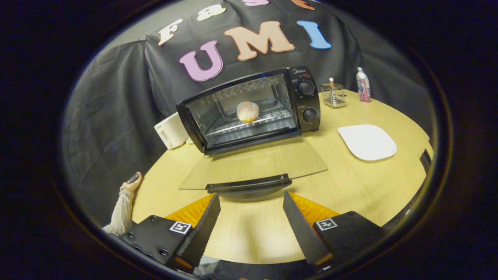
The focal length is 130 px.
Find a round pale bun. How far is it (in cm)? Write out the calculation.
Location: (248, 111)
Endpoints: (236, 112), (259, 112)
Span in the image = 259 - 236 = 23 px
Physical span ≈ 5.8 cm
Depth = focal length · physical span / span in the image = 130 · 5.8 / 23 = 32.8 cm
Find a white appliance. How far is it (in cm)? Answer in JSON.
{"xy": [171, 130], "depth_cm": 51.6}
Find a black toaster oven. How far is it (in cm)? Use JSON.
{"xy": [307, 101], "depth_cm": 25.8}
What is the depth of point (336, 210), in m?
0.139
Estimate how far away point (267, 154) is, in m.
0.313
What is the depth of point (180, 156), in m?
0.463
